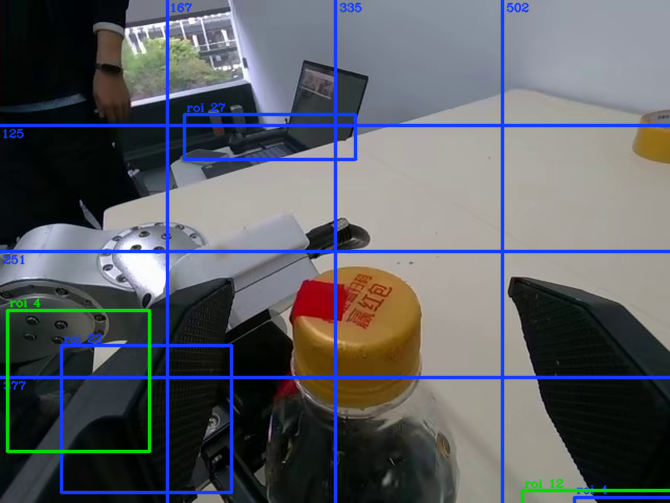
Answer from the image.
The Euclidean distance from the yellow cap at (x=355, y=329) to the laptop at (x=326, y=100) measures 88.1 centimeters.
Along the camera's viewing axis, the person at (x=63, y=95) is 87.7 centimeters out.
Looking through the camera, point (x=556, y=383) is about 8.3 centimeters away.
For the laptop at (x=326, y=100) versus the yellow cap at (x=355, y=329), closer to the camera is the yellow cap.
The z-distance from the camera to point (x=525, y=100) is 69.9 centimeters.
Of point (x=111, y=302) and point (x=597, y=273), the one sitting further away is point (x=597, y=273).
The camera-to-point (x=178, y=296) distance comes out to 8.3 centimeters.
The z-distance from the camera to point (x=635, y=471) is 6.2 centimeters.
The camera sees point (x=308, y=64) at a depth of 91.4 centimeters.
